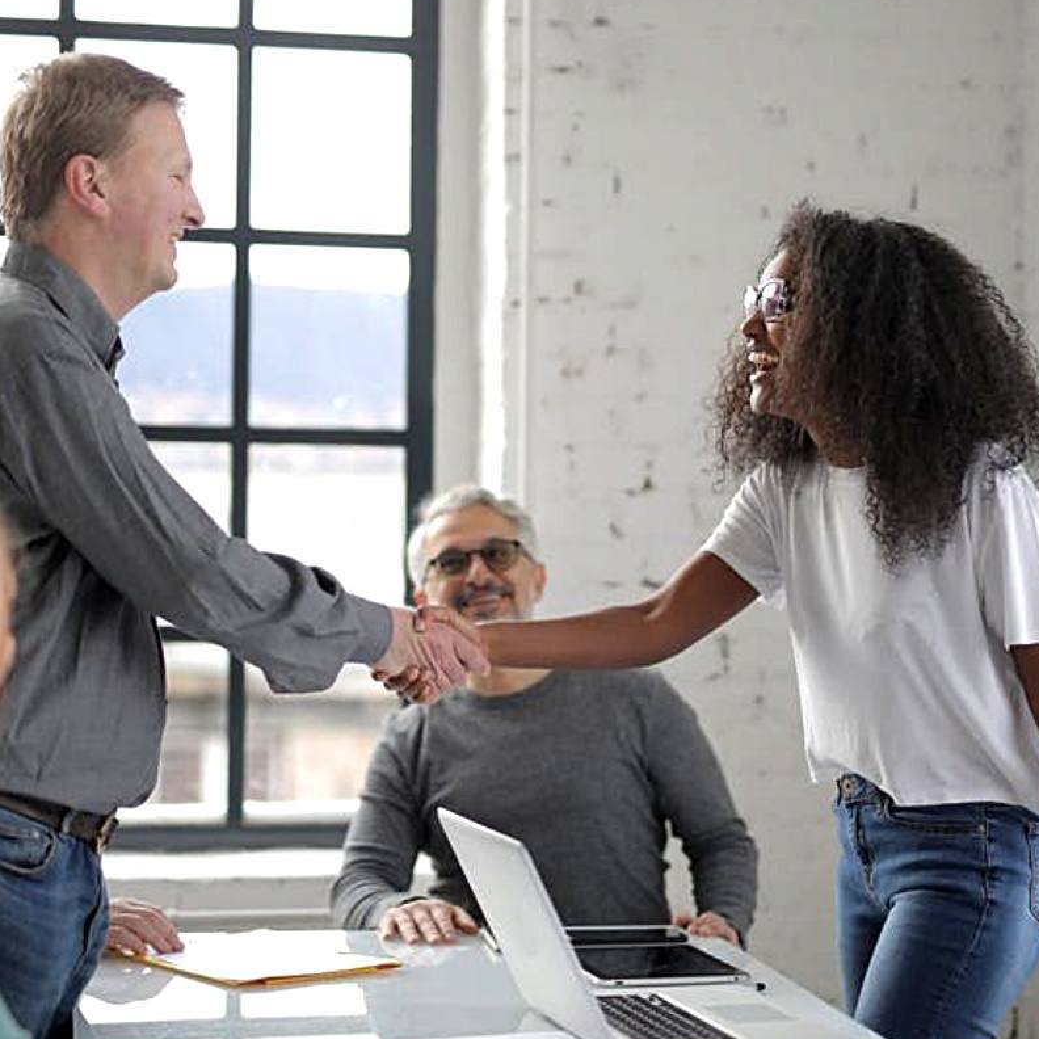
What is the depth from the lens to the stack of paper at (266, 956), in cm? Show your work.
Edges: (132, 959), (399, 959)
Actual size across the view ≈ 34.6 cm
Size in the image = 399 - 132 = 267 px
Focal length ≈ 2110 px
Depth = focal length * actual size / size in the image = 2110 * 34.6 / 267 = 273.4 cm
